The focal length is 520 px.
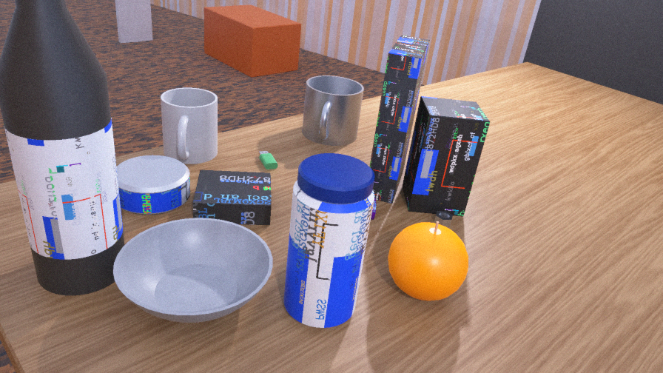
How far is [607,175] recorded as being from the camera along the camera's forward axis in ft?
2.624

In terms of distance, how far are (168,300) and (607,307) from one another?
1.401 feet

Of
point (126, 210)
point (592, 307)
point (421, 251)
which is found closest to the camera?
point (421, 251)

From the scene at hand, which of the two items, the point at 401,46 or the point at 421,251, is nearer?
the point at 421,251

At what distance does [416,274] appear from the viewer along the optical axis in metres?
0.465

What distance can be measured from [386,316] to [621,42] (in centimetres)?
104.1

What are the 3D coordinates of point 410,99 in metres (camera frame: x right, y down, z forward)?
(0.089, -0.098, 0.584)

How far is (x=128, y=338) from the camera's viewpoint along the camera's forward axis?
0.420 m

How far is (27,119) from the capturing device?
1.222ft

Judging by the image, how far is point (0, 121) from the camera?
229.4 centimetres

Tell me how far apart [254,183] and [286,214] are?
0.172 ft

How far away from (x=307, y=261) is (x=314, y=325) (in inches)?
2.59

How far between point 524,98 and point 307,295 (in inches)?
32.76

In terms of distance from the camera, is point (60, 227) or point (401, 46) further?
point (401, 46)

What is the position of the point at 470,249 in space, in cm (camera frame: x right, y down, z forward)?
(15.6, 7.0, 58.5)

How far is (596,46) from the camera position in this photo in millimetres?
1230

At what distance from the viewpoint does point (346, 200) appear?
387 mm

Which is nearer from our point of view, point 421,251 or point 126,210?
point 421,251

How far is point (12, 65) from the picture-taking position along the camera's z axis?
1.186 feet

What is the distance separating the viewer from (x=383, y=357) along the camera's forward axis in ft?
1.421

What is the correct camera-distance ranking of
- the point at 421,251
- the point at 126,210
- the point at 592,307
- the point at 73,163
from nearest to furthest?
the point at 73,163
the point at 421,251
the point at 592,307
the point at 126,210

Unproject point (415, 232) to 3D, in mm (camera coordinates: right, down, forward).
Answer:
(78, 42, 481)

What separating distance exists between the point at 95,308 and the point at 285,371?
17.4cm
